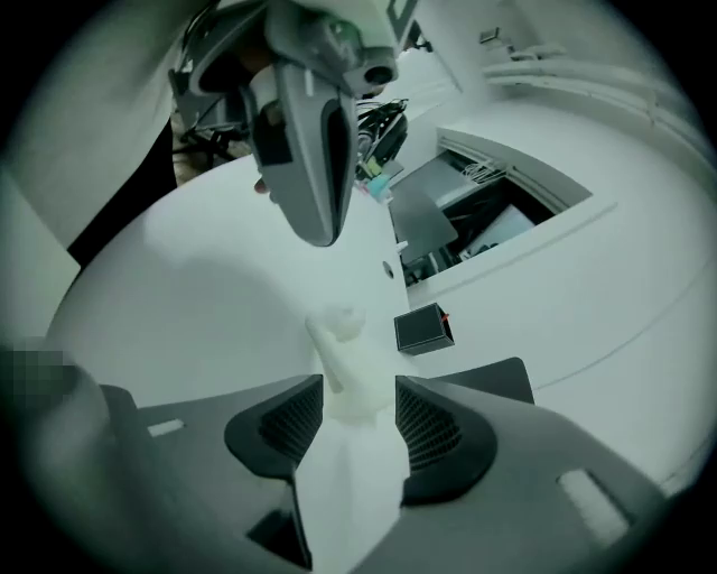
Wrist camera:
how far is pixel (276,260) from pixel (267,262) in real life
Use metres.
0.015 metres.
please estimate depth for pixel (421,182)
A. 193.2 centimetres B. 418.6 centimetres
A. 193.2 centimetres
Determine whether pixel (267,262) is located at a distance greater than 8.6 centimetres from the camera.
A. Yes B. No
A. Yes
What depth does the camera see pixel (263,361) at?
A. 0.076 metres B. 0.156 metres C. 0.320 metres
B. 0.156 metres
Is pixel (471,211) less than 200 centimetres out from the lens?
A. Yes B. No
A. Yes
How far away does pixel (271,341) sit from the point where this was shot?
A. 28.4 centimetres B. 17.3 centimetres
B. 17.3 centimetres
